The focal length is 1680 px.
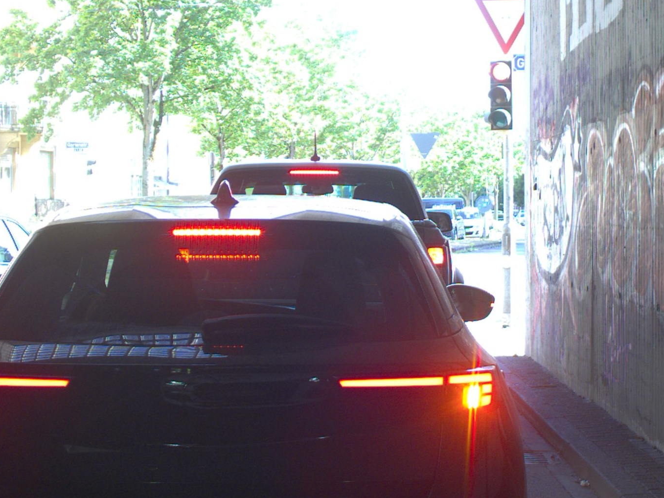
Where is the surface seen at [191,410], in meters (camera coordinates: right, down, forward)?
(-0.36, 0.41, 4.32)

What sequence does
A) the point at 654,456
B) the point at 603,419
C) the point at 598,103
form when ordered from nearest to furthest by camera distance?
the point at 654,456 < the point at 603,419 < the point at 598,103

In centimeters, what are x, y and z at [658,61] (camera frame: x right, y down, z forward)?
(194, -110, 990)

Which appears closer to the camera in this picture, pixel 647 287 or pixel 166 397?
pixel 166 397

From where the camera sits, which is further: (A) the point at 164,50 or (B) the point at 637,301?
(A) the point at 164,50

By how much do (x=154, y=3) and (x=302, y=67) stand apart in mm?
10695

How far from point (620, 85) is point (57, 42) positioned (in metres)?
46.4

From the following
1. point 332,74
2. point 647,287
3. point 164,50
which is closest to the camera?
point 647,287

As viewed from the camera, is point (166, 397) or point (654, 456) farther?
point (654, 456)

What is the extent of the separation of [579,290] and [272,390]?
923 cm

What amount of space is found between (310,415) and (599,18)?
327 inches

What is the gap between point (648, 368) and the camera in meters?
10.3

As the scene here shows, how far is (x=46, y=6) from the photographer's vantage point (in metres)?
65.2

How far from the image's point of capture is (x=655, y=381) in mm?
9958

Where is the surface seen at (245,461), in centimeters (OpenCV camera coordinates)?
(-22, 54, 430)

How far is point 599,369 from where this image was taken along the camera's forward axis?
40.0 ft

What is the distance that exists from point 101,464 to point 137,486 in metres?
0.11

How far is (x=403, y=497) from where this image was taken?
447 centimetres

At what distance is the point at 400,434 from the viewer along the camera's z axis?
14.2 feet

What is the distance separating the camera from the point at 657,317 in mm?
9972

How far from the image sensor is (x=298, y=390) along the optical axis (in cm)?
424

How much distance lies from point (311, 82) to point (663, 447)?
5938 centimetres

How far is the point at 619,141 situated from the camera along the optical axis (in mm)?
11228
